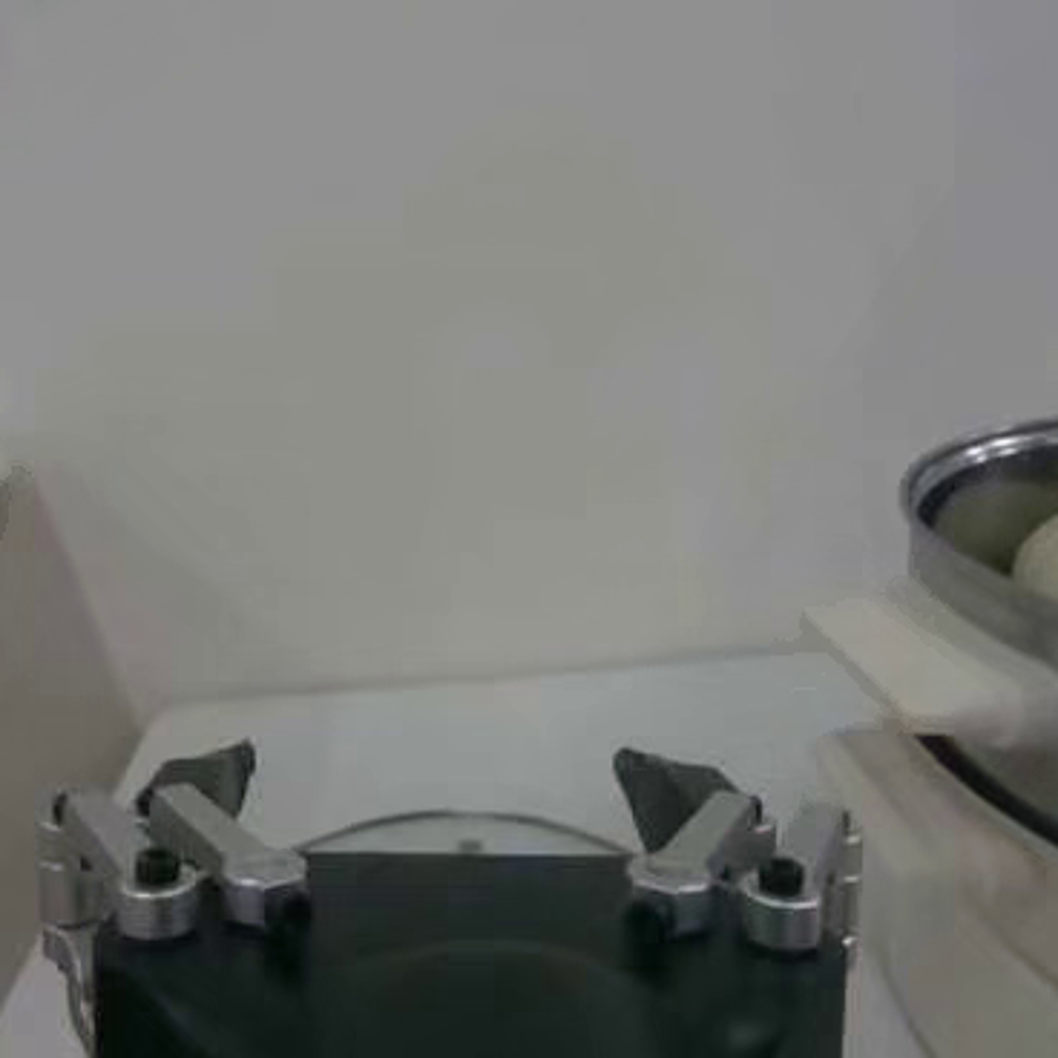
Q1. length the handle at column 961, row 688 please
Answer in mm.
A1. The physical length of the handle at column 961, row 688 comes to roughly 78 millimeters.

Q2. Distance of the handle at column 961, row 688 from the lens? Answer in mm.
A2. The handle at column 961, row 688 appears at a camera distance of 269 millimeters.

